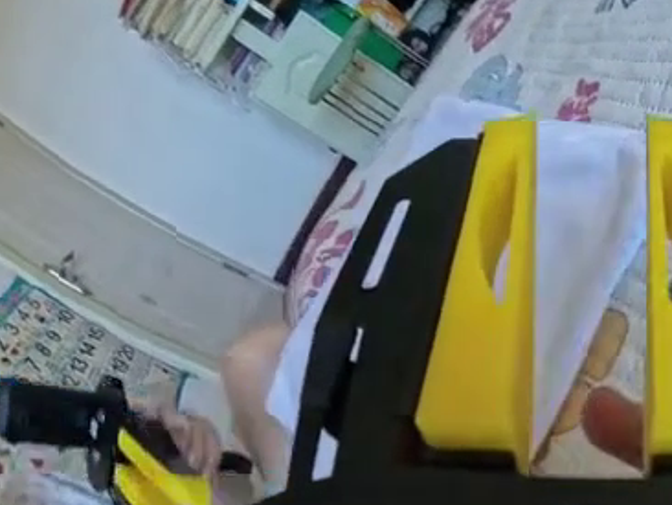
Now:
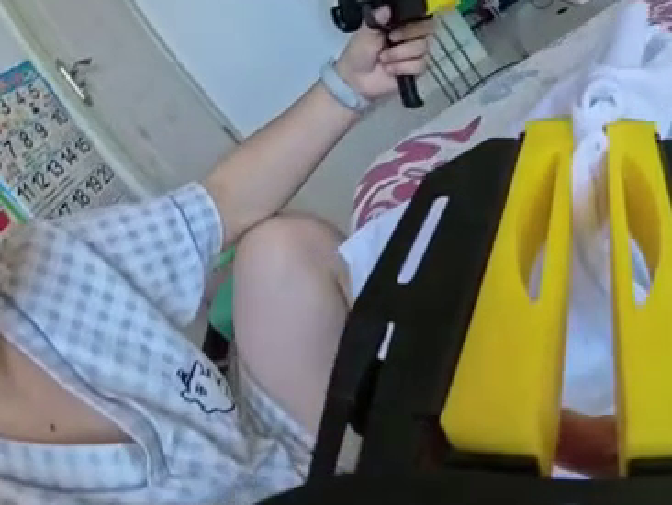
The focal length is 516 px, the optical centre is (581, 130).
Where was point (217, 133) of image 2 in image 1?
[219, 272]
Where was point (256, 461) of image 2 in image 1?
out of view
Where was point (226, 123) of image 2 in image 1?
[225, 260]
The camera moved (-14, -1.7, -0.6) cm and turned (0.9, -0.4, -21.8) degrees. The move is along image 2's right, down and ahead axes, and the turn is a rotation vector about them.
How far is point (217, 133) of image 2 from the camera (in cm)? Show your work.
Match in image 1: (219, 272)
Lens distortion: too large to triangulate
Depth by eye ≈ 213.1 cm
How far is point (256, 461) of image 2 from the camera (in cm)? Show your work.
Match in image 1: out of view, so can't triangulate
Depth by eye ≈ 41.1 cm
